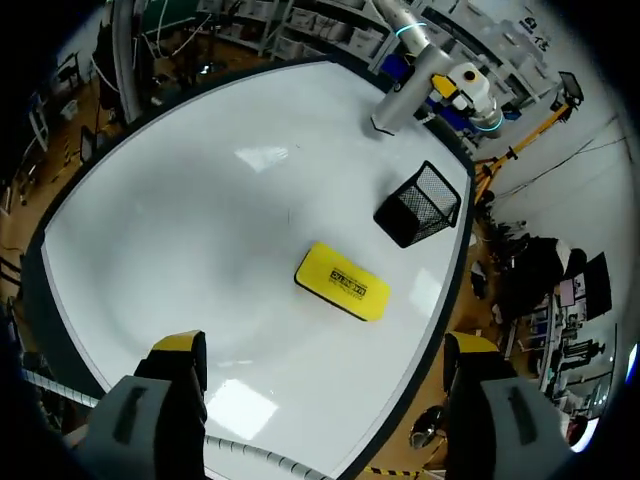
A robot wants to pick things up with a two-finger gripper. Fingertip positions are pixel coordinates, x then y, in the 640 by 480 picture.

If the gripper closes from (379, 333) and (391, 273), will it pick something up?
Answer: No

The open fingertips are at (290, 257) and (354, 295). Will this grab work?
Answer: No

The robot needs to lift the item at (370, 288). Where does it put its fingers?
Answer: [[340, 328], [357, 260]]

